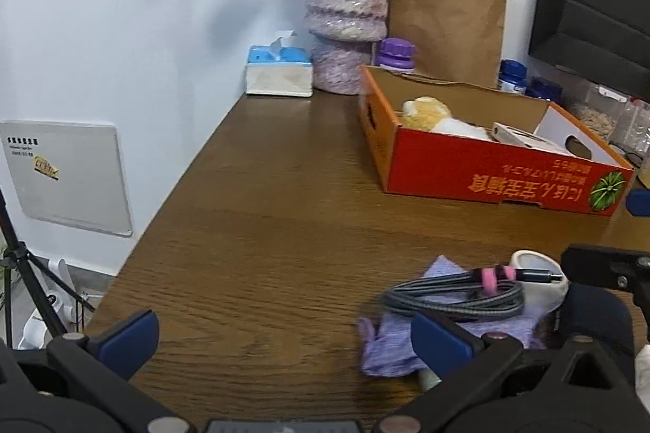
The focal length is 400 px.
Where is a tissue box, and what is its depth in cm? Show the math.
Pixel: (283, 69)
Edges: (245, 69), (312, 72)
Span in the image = sqrt((312 - 245)**2 + (72 - 69)**2) = 67 px
Physical span ~ 9.9 cm
Distance from the camera = focal length * physical span / span in the image = 400 * 9.9 / 67 = 59.1 cm
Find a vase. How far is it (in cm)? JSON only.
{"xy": [348, 0], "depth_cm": 51.8}
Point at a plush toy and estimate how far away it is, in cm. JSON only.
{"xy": [422, 113], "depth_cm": 42.6}
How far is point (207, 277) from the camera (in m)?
0.273
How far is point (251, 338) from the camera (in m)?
0.234
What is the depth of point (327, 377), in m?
0.213
